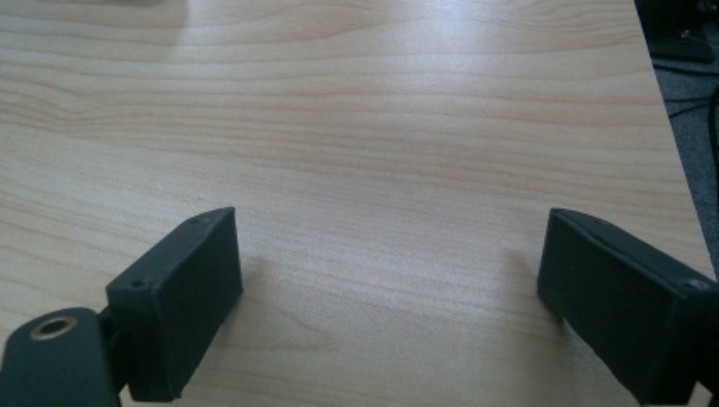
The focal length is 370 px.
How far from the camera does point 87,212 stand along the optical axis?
0.119 meters

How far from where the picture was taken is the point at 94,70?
0.147 meters

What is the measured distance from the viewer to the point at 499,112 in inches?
5.37

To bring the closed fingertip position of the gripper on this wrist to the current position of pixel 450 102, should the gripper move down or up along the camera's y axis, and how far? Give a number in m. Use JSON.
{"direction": "up", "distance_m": 0.046}

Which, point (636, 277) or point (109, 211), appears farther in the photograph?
point (109, 211)

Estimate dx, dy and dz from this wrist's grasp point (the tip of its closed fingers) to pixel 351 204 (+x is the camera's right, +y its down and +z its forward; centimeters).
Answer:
(-1.1, -0.8, 0.7)

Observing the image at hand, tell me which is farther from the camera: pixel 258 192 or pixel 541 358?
pixel 258 192

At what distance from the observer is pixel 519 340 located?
0.328ft

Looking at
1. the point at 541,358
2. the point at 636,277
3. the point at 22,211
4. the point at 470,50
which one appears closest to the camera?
the point at 636,277

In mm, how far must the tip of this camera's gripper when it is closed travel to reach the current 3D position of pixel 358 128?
42

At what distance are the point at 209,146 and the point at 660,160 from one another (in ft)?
0.516

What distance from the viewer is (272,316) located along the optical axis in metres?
0.104

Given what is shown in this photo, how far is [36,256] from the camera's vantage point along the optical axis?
112mm

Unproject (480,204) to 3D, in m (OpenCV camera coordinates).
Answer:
(0.040, 0.000, 0.118)

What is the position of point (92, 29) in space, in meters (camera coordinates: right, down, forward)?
(-0.115, -0.076, 0.158)

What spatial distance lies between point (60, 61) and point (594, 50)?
0.219 m

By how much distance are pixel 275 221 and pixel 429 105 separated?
2.75 inches

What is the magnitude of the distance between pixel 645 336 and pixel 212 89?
0.148 m

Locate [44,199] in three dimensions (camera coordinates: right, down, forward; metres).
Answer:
(-0.104, -0.002, 0.121)

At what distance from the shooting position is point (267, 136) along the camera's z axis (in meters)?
0.131

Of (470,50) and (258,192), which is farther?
(470,50)

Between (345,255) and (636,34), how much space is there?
0.157 meters

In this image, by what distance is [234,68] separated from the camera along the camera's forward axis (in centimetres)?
14.7

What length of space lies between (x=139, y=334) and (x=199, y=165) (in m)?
0.076

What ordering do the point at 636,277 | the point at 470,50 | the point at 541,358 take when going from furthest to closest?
the point at 470,50 > the point at 541,358 > the point at 636,277

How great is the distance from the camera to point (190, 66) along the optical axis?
14.8 cm

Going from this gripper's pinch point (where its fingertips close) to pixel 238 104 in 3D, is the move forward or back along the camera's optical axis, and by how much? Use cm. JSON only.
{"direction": "forward", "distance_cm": 2.6}
